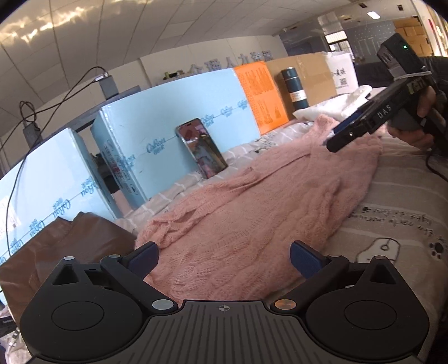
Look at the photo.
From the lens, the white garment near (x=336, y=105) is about 57.7 cm away.
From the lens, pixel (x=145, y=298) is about 6.3 cm away.
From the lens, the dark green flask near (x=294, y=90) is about 74.7 cm away.
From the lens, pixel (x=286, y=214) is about 22.7 cm away.
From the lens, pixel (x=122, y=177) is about 47.8 cm away.
